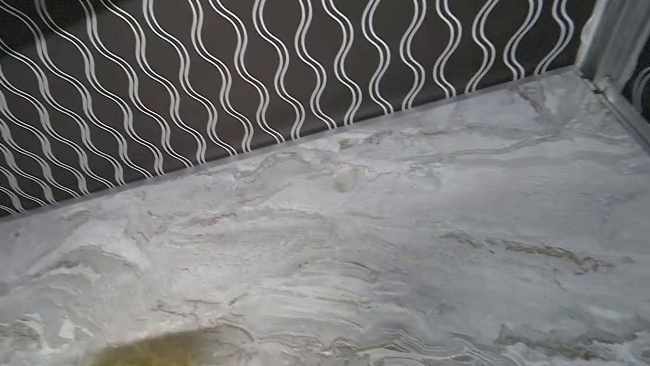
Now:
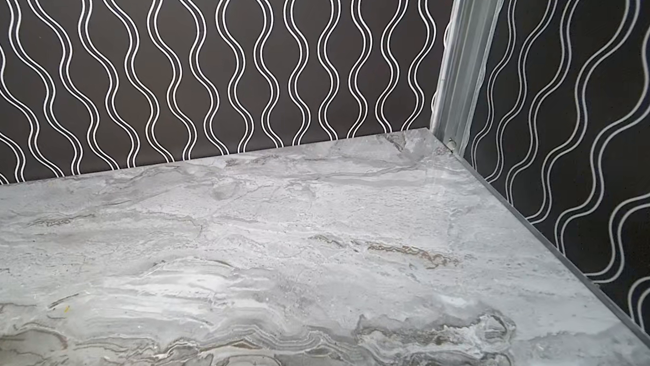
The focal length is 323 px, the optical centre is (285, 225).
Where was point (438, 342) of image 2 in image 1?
[586, 357]
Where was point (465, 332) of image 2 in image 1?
[617, 348]
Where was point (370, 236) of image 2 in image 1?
[507, 234]
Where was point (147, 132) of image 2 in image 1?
[259, 118]
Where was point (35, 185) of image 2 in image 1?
[177, 182]
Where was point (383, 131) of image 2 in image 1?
[513, 76]
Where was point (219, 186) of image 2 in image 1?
[338, 175]
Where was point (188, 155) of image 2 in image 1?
[297, 133]
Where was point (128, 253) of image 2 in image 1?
[274, 253]
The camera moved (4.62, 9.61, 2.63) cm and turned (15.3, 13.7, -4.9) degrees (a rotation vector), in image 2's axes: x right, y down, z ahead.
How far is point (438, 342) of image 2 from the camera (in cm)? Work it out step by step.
Same point in image 1: (586, 357)
Lens distortion: small, but non-square pixels can throw off triangulation
Depth by eye ≈ 21.5 cm
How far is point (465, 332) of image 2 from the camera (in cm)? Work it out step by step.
Same point in image 1: (617, 348)
Lens distortion: small, but non-square pixels can throw off triangulation
Depth by eye ≈ 21.9 cm
